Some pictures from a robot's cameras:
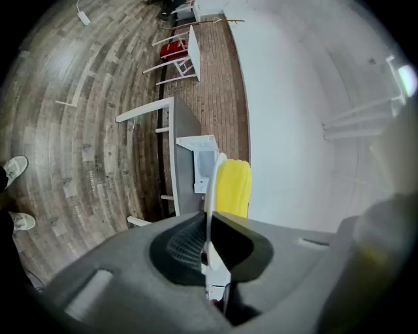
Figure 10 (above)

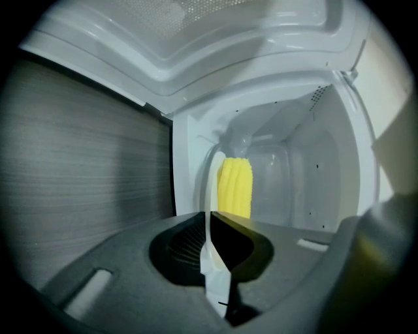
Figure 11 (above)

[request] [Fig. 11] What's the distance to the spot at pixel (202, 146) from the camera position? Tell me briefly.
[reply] Depth: 5.7 inches.
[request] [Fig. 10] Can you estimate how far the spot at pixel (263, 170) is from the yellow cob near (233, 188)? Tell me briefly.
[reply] About 50.5 inches.
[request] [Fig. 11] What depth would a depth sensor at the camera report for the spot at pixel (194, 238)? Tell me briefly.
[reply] 3.2 inches.
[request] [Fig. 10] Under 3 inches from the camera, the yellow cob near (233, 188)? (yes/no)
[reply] no
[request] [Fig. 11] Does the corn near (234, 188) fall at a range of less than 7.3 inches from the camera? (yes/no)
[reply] yes
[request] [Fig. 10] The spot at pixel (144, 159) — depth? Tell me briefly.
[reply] Maybe 47.8 inches.
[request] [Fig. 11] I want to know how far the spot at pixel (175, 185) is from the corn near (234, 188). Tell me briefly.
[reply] Close to 3.1 inches.
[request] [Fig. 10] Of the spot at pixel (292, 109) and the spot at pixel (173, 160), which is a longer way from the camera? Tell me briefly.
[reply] I think the spot at pixel (292, 109).
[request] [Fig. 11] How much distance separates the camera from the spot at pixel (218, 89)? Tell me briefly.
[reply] That's 3.5 inches.
